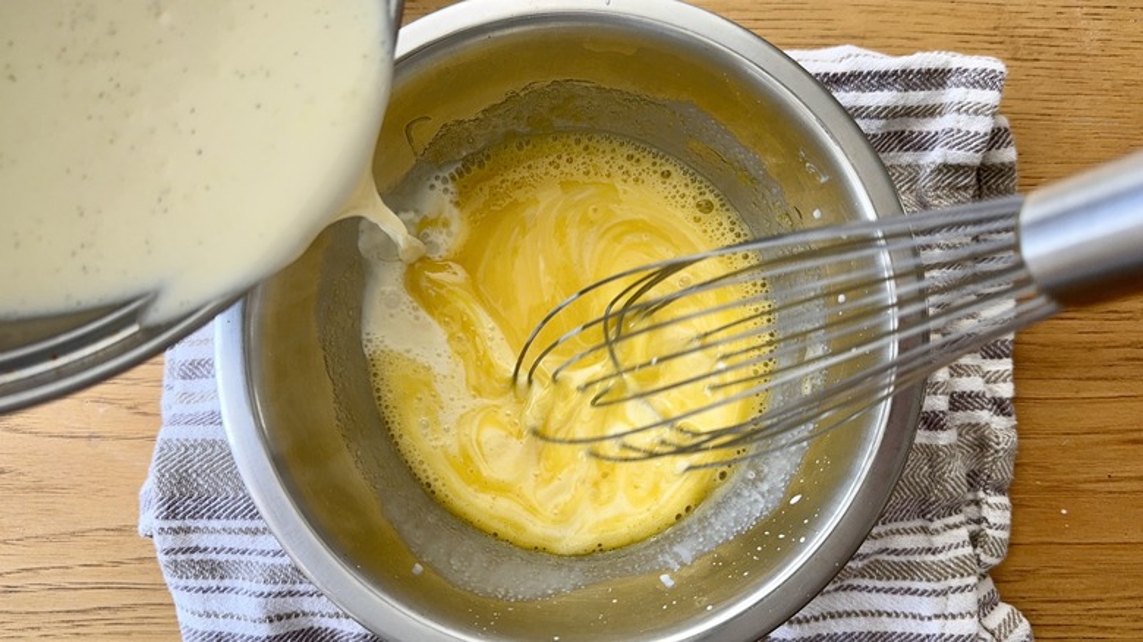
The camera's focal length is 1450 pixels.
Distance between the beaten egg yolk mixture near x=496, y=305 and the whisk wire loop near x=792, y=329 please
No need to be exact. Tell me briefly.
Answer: They're about 9 cm apart.
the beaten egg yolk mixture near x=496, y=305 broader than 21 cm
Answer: No
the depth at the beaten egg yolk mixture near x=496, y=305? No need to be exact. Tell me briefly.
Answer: It's 45 cm away.
